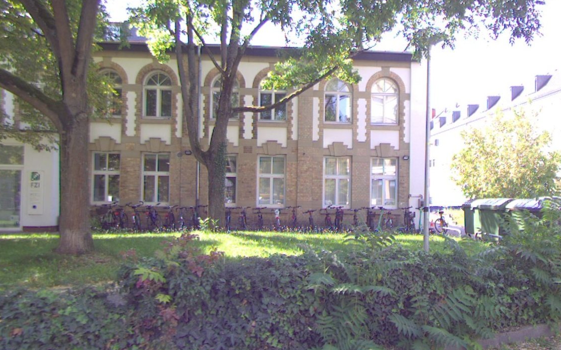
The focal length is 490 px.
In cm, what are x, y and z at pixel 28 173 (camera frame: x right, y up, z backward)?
(-951, 3, -1987)

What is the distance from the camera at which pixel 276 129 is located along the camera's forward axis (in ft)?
71.9

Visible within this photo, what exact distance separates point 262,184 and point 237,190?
51.7 inches

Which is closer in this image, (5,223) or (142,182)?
(5,223)

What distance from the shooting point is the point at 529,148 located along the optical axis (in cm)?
3278

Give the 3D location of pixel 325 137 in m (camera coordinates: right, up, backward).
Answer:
(2.04, 1.58, -21.84)

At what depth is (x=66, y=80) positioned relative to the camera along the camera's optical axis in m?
8.91

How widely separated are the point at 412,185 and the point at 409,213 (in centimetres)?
218

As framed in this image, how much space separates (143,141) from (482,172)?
23.4 metres

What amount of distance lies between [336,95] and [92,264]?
15.6m

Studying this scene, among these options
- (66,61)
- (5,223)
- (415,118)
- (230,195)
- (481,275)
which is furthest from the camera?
(230,195)

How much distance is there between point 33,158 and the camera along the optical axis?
19908 mm

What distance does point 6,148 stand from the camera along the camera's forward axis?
22026mm

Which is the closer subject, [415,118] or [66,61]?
[66,61]

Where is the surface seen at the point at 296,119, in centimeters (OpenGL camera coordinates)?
(72, 234, -2176)

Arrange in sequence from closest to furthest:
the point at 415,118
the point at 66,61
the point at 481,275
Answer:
1. the point at 481,275
2. the point at 66,61
3. the point at 415,118

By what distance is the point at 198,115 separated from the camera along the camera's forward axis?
72.0 ft

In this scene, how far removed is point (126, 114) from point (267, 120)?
602 centimetres

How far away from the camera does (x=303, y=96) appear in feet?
71.5

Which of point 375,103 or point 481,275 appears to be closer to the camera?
point 481,275

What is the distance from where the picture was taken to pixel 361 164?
71.2ft

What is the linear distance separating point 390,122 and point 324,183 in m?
3.97

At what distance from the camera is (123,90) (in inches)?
867
